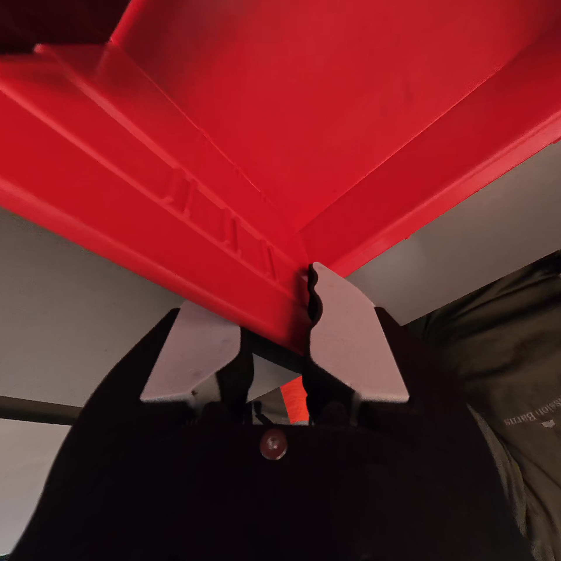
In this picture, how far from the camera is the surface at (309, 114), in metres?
Approximately 0.131 metres.
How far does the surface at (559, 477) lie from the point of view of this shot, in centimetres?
Close to 24.1 centimetres.
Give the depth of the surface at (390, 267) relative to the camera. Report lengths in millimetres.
I'd estimate 227 millimetres.
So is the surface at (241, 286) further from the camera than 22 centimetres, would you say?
No
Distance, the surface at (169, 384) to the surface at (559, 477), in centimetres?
40.2 centimetres
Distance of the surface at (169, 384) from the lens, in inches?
Roughly 2.6 inches from the viewpoint.
